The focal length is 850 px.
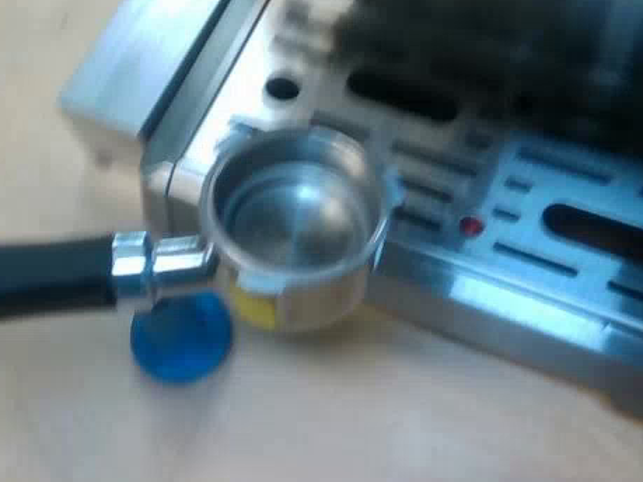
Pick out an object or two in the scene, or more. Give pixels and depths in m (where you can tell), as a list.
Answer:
- blue tamper (181,336): 0.399 m
- metal holder (296,224)
- table (416,454): 0.397 m
- espresso machine (527,63): 0.415 m

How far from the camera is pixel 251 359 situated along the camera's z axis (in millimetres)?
422

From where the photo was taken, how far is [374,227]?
28.6 cm

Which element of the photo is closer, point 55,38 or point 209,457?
point 209,457

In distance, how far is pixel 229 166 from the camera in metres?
0.306

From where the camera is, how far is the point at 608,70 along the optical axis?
1.332 feet

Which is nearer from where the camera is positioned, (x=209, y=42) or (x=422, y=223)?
(x=422, y=223)

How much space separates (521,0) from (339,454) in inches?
8.76

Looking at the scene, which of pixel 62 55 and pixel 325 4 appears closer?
pixel 325 4

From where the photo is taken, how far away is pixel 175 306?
37.5 centimetres

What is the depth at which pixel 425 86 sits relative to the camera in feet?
1.363

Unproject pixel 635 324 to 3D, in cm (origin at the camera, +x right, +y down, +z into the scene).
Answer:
(12.8, 3.4, 35.8)

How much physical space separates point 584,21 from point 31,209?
298 mm

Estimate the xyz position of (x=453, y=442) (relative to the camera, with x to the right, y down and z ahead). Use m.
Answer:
(0.061, 0.093, 0.398)

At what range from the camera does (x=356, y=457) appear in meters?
0.398

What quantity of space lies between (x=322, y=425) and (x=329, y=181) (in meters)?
0.145

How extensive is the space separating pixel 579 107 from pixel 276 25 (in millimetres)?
153

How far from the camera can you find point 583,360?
373mm
